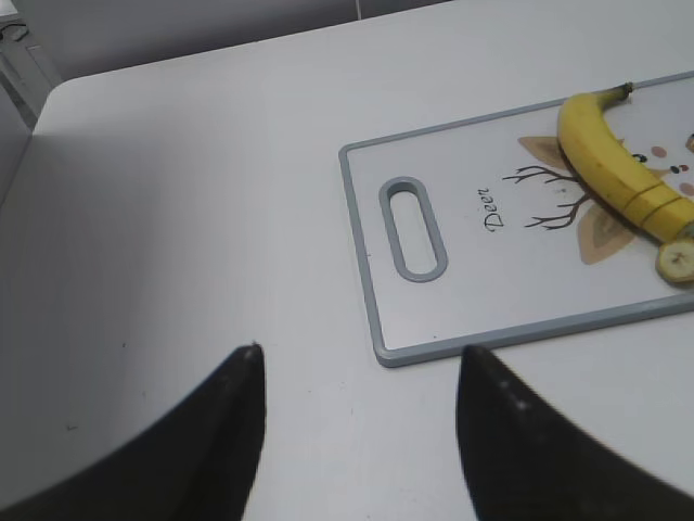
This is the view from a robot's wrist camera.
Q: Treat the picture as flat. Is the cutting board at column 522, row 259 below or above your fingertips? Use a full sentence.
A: In the picture, the cutting board at column 522, row 259 is above the fingertips.
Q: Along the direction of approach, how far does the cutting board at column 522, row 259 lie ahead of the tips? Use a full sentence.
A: The approach depth from the fingertips to the cutting board at column 522, row 259 is about 0.252 metres.
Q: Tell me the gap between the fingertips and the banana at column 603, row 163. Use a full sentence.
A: The banana at column 603, row 163 sits 0.336 metres from the gripper's fingertips.
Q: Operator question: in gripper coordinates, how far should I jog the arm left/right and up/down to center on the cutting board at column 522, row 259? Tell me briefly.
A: The gripper should go 0.121 metres right and 0.076 metres down.
